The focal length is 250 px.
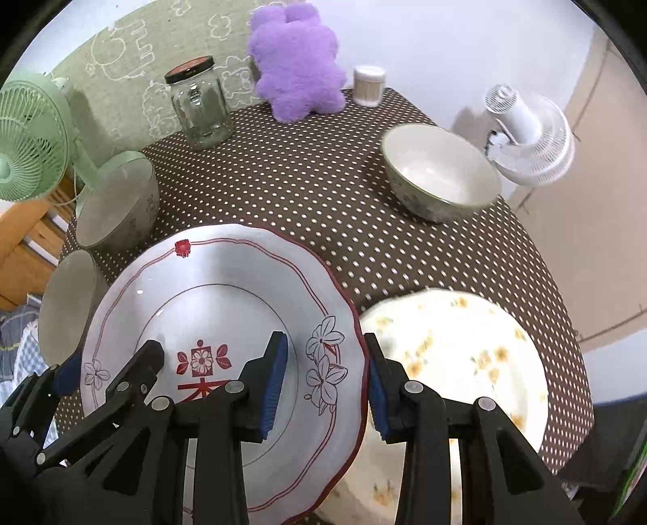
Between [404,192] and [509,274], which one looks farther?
[509,274]

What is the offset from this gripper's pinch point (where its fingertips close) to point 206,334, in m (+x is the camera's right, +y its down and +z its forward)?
(-0.072, 0.000, 0.010)

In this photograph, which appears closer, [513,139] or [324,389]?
[324,389]

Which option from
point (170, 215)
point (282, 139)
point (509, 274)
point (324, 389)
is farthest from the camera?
point (282, 139)

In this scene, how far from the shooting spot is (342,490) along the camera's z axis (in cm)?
11.6

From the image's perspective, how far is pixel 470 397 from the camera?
0.150 metres

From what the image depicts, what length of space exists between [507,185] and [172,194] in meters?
1.347

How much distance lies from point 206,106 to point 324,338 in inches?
12.55

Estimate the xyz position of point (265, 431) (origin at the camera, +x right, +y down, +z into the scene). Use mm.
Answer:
(-18, 49, 66)

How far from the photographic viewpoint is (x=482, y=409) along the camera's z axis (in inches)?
2.37

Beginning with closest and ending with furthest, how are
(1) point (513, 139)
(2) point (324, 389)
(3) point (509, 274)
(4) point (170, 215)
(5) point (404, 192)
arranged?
(2) point (324, 389)
(5) point (404, 192)
(3) point (509, 274)
(4) point (170, 215)
(1) point (513, 139)

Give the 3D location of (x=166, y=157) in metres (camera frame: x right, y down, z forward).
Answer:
(-0.257, -0.197, 0.321)

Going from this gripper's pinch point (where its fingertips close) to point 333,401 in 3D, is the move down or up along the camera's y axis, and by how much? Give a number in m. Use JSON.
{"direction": "down", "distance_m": 0.018}

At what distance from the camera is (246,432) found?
0.203 ft

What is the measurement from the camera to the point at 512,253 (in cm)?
23.2

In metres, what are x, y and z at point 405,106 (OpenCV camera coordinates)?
(0.155, -0.315, 0.365)

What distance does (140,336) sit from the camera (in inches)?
5.17

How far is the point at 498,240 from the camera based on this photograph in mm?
241

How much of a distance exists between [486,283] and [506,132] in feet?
1.571

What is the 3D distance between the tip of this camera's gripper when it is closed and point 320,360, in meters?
0.019

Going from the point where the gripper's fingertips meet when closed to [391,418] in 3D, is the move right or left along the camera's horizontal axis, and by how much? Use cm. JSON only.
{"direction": "right", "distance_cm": 2.1}

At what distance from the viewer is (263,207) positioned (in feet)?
0.852

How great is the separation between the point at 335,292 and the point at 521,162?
64.4 cm

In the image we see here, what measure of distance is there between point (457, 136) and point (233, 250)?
26.0 cm

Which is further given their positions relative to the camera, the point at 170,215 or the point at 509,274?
the point at 170,215

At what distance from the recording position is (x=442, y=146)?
0.751 feet

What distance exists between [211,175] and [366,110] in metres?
0.275
